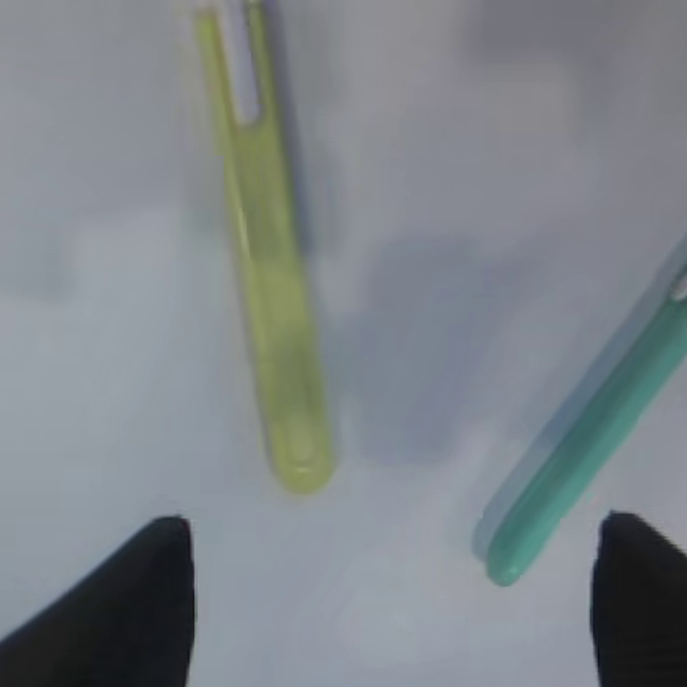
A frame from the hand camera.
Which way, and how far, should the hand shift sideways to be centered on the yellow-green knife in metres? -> 0.030 left
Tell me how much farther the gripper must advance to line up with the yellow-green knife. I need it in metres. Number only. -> 0.085
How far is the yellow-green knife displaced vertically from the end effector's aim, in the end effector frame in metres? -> 0.024 up
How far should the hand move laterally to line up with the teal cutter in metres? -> 0.064 right
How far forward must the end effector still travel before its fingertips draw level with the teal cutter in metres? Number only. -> 0.099
